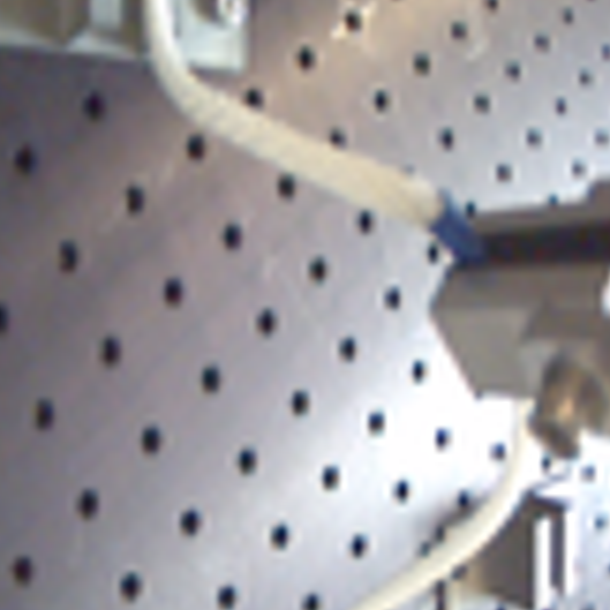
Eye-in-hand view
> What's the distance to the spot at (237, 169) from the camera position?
9.9 inches
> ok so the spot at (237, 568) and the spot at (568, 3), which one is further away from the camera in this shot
The spot at (568, 3)
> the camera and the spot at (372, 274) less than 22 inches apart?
Yep
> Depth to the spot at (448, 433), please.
12.2 inches
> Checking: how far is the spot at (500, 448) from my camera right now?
13.1 inches
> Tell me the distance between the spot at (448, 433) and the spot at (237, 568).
3.9 inches
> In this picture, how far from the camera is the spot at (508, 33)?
12.9 inches
